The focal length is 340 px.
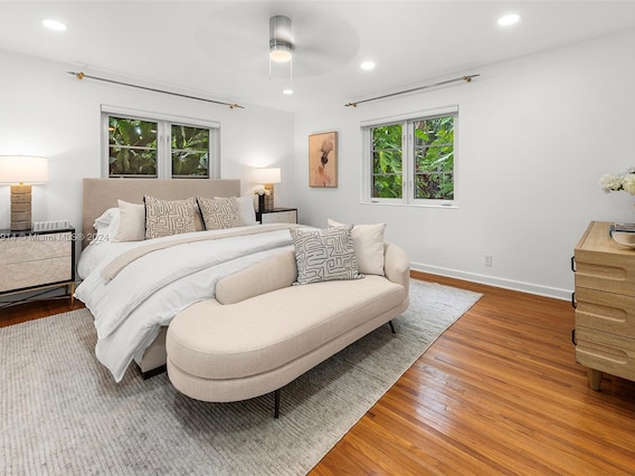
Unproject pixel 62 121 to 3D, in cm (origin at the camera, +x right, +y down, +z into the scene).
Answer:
(-253, -116, 342)

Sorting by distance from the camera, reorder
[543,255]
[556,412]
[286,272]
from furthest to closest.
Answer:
[543,255]
[286,272]
[556,412]

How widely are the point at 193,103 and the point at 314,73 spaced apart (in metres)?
1.68

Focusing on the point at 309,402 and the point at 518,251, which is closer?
the point at 309,402

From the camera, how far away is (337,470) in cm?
136

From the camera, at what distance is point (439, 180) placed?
418cm

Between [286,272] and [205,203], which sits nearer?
[286,272]

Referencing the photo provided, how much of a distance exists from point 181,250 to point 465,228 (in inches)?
119

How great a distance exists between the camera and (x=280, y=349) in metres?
1.57

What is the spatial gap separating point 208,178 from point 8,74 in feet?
7.01

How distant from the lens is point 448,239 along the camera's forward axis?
13.2 feet

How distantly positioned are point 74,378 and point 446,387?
2.16 m

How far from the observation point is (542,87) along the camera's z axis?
321cm

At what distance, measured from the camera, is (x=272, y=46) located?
8.90 ft

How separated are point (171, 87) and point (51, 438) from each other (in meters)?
3.76

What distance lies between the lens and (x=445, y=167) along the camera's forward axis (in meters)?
4.11

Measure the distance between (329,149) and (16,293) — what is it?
3.90m

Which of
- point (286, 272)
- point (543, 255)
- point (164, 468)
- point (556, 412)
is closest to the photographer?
point (164, 468)

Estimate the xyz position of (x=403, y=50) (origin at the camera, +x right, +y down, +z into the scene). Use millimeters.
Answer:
(790, -1724, 3130)

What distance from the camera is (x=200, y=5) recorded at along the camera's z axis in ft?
7.77

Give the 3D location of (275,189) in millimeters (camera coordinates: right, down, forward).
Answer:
(-666, -777, 5465)

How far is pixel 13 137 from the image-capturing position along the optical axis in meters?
3.17

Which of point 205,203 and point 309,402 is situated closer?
point 309,402
